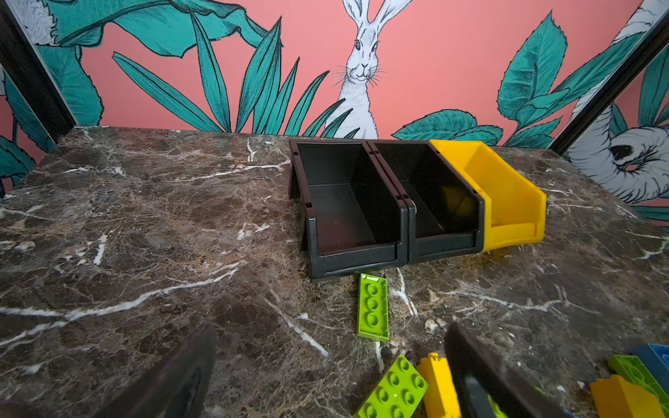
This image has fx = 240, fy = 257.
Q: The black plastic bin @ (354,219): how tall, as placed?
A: 7.9 centimeters
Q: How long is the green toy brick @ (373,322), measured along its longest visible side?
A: 6.5 centimeters
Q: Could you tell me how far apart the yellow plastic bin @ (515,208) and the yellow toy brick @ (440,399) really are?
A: 32.0 centimeters
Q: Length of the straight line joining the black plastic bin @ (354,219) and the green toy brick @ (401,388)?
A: 20.0 centimeters
